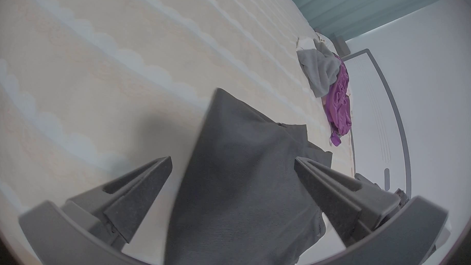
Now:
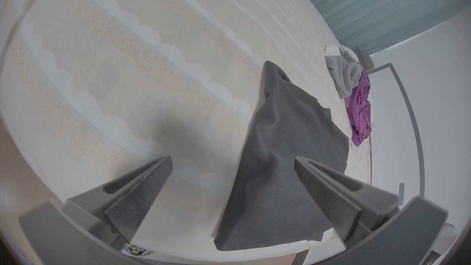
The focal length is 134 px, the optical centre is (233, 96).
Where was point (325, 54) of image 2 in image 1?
[297, 49]
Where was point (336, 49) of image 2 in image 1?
[310, 42]
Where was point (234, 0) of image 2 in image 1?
[156, 1]
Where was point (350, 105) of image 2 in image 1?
[328, 103]
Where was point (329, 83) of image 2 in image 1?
[303, 83]
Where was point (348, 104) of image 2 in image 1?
[325, 102]
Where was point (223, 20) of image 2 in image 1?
[128, 39]
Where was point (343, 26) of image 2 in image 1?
[317, 14]
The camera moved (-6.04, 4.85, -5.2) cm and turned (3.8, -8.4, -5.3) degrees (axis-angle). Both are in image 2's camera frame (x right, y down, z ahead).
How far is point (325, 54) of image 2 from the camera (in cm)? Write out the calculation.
Same point in image 1: (297, 49)
Lens distortion: too large to triangulate
Depth ≈ 41.8 cm
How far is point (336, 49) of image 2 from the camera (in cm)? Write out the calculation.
Same point in image 1: (310, 42)
Lens distortion: too large to triangulate
Depth ≈ 44.0 cm
